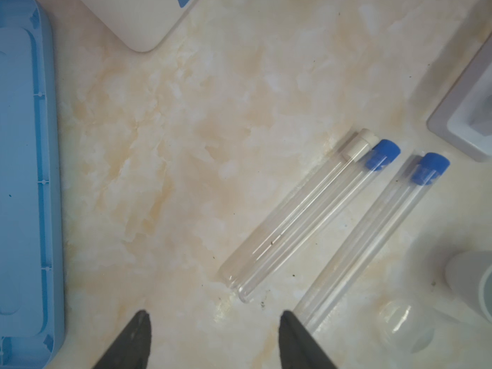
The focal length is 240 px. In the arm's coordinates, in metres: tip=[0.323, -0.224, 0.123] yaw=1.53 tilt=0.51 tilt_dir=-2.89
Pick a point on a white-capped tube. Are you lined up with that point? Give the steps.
White-capped tube: at (296, 213)
Spot straight below the gripper: (230, 255)
Error right in the picture ≈ 0.055 m
Error up in the picture ≈ 0.034 m
Picture right, in the arm's axes = (cos(yaw), sin(yaw)) = (cos(1.53), sin(1.53)) = (0.041, 0.999)
Picture up, in the arm's axes = (-sin(yaw), cos(yaw)) = (-0.999, 0.041)
Move = error right * picture right + error up * picture up = 0.055 * (0.041, 0.999) + 0.034 * (-0.999, 0.041) = (-0.032, 0.056) m
Target = tip + move = (0.323, -0.224) + (-0.032, 0.056) = (0.291, -0.168) m
Distance to move = sqrt((-0.032)^2 + 0.056^2) = 0.064 m
Lined up (within 0.02 m)? 0.064 >= 0.02, so no
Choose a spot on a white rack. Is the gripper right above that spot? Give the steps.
White rack: at (468, 125)
Spot straight below the gripper: (230, 255)
Error right in the picture ≈ 0.168 m
Error up in the picture ≈ 0.094 m
Picture right, in the arm's axes = (cos(yaw), sin(yaw)) = (cos(1.53), sin(1.53)) = (0.041, 0.999)
Picture up, in the arm's axes = (-sin(yaw), cos(yaw)) = (-0.999, 0.041)
Move = error right * picture right + error up * picture up = 0.168 * (0.041, 0.999) + 0.094 * (-0.999, 0.041) = (-0.087, 0.172) m
Target = tip + move = (0.323, -0.224) + (-0.087, 0.172) = (0.236, -0.052) m
Distance to move = sqrt((-0.087)^2 + 0.172^2) = 0.193 m
Lined up (within 0.02 m)? 0.193 >= 0.02, so no
